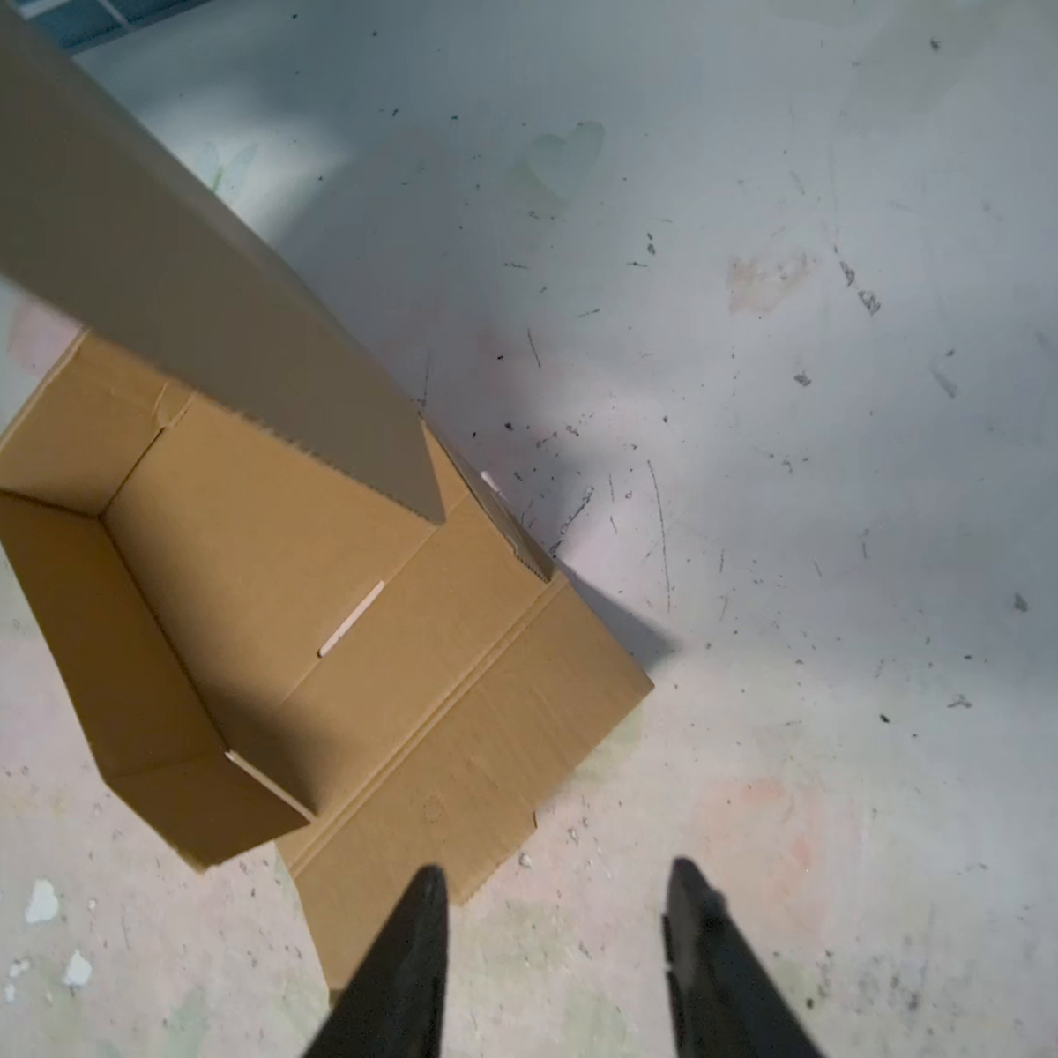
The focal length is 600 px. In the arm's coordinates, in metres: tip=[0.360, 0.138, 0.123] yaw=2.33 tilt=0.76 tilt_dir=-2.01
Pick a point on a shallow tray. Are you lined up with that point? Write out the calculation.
Shallow tray: pixel (254, 585)
Going straight down, the gripper lands at: (653, 794)
Gap right in the picture: about -0.172 m
Gap up in the picture: about 0.072 m
Picture right, in the arm's axes = (cos(yaw), sin(yaw)) = (cos(2.33), sin(2.33)) = (-0.688, 0.725)
Picture up, in the arm's axes = (-sin(yaw), cos(yaw)) = (-0.725, -0.688)
Move = gap right * picture right + gap up * picture up = -0.172 * (-0.688, 0.725) + 0.072 * (-0.725, -0.688) = (0.066, -0.174) m
Target = tip + move = (0.360, 0.138) + (0.066, -0.174) = (0.426, -0.036) m
Distance to move = sqrt(0.066^2 + (-0.174)^2) = 0.186 m
Lined up (within 0.02 m)? 0.186 >= 0.02, so no
